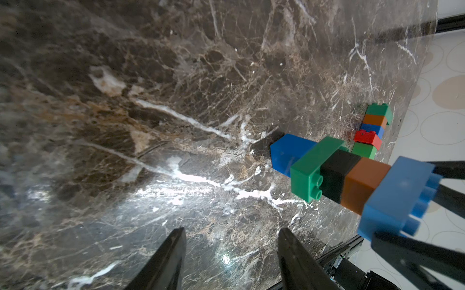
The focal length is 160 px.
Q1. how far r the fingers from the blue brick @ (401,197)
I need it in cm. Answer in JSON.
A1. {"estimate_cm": 11.1}

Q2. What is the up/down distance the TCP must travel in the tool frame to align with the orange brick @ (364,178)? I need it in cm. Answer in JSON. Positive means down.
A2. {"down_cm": -1.1}

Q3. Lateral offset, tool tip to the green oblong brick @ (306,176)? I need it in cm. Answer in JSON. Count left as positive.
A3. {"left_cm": -6.4}

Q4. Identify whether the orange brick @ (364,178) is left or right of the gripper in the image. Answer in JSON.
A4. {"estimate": "right"}

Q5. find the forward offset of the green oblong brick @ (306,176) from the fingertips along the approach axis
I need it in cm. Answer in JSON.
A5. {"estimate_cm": 5.0}

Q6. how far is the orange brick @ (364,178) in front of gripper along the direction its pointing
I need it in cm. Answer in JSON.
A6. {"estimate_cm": 3.6}

